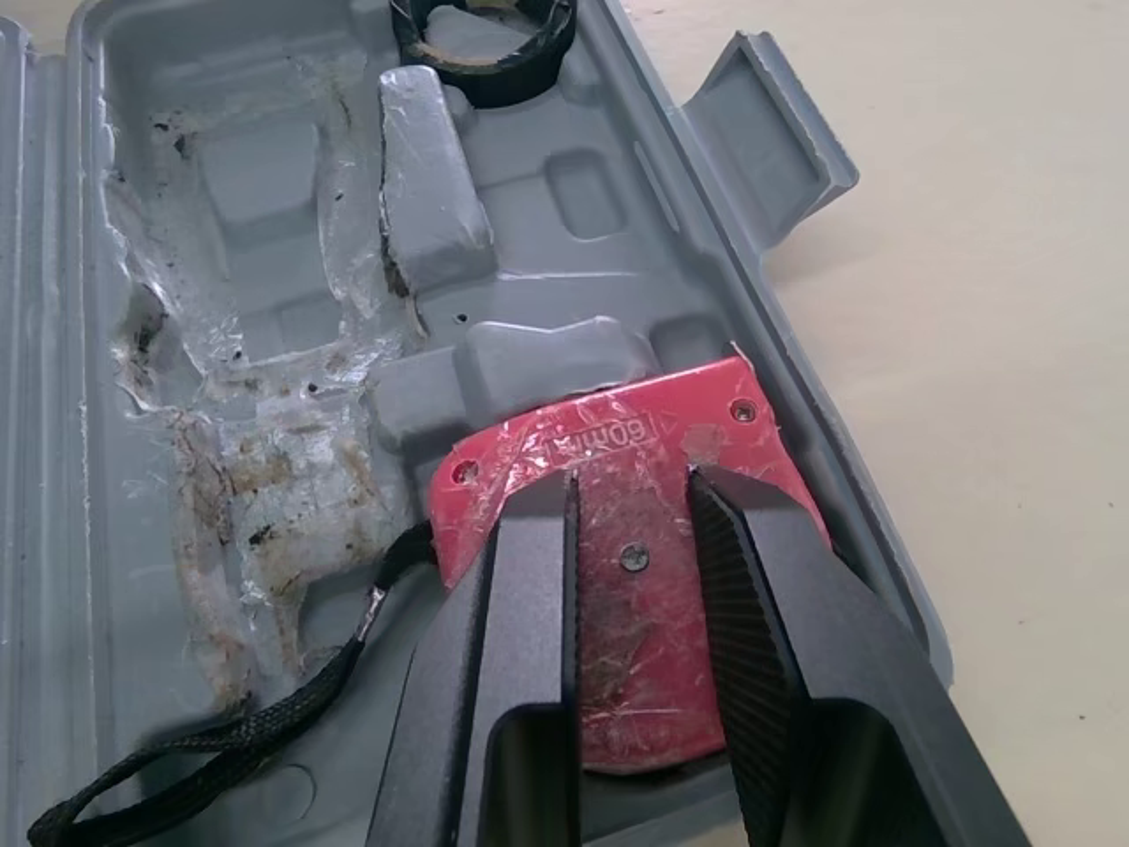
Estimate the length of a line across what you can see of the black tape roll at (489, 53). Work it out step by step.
Actual size: about 3.8 cm
Endpoints: (401, 53), (565, 53)
Size in the image = 565 - 401 = 164 px
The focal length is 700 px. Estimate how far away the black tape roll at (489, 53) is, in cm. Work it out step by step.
Distance from the camera = focal length * actual size / size in the image = 700 * 3.8 / 164 = 16.2 cm
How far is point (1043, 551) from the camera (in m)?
0.12
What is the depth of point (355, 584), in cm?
11.7
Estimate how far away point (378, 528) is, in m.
0.12
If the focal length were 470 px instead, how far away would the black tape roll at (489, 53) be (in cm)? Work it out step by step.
Distance from the camera = focal length * actual size / size in the image = 470 * 3.8 / 164 = 10.9 cm
